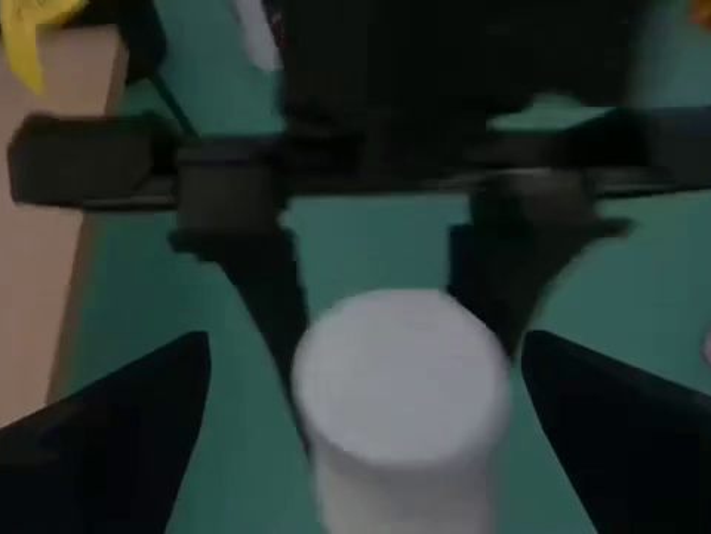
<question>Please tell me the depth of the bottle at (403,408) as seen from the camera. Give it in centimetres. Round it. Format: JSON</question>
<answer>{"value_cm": 9}</answer>
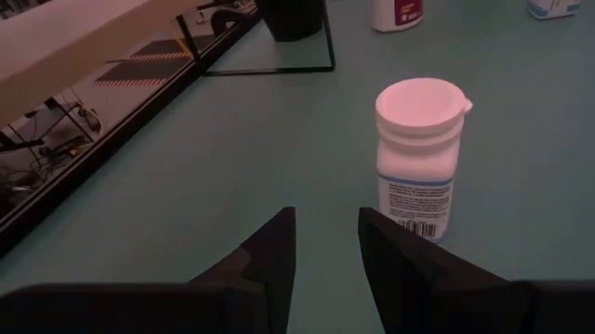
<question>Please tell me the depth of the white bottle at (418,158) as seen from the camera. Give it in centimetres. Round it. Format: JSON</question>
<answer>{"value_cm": 14}</answer>
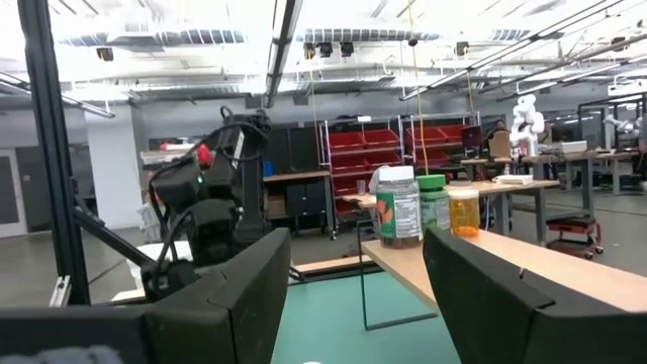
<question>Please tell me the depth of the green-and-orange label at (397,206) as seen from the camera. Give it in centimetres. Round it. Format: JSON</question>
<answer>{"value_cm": 46}</answer>
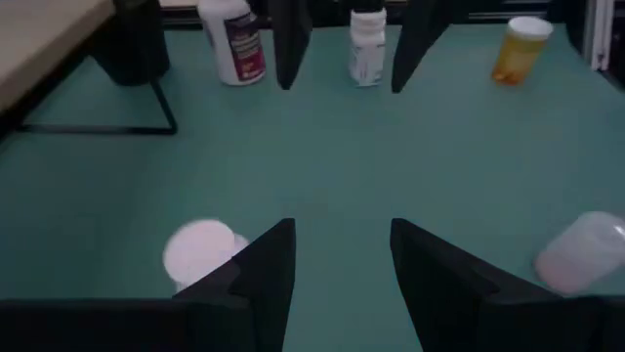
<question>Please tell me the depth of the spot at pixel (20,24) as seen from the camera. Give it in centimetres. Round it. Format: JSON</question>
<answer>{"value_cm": 22}</answer>
